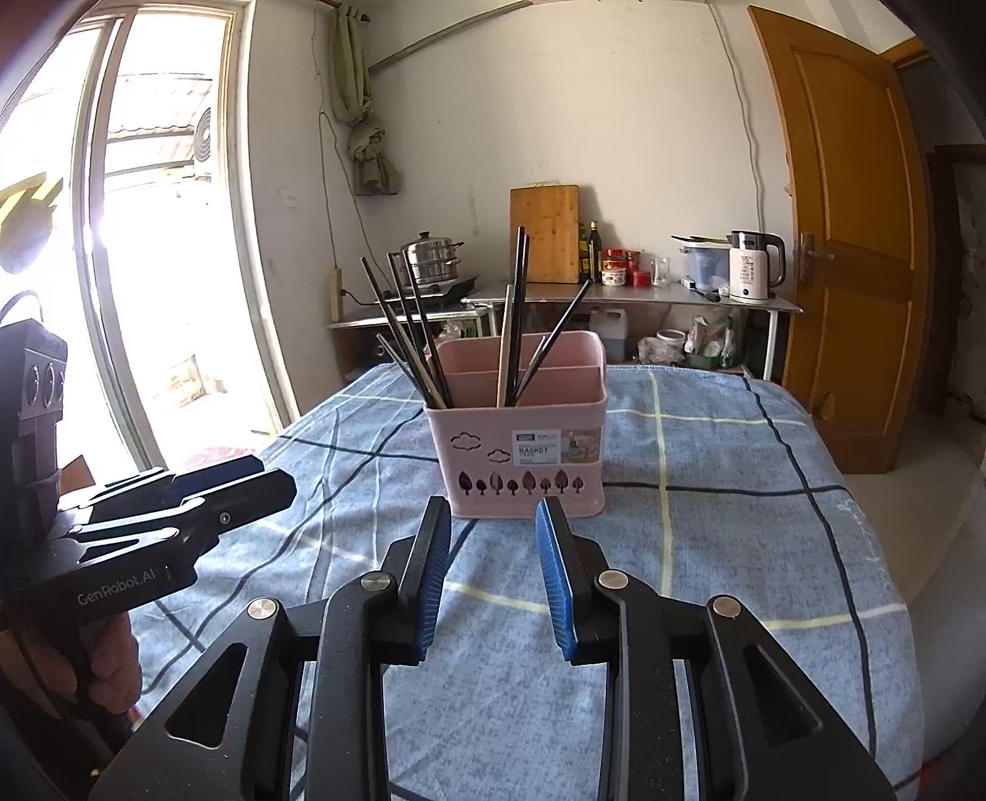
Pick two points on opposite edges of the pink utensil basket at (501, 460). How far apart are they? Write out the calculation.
True span ≈ 13.8 cm
Edge pixels: (430, 426), (604, 423)
Apparent span = √((604 - 430)² + (426 - 423)²) = 174 px
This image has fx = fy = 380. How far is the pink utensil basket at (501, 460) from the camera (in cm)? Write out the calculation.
Depth = focal length × true span / apparent span = 380 × 13.8 / 174 = 30.1 cm
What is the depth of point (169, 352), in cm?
263.2
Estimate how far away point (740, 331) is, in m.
1.317
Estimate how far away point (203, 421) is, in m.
2.521
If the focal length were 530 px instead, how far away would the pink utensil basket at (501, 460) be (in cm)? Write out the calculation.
Depth = focal length × true span / apparent span = 530 × 13.8 / 174 = 42.0 cm
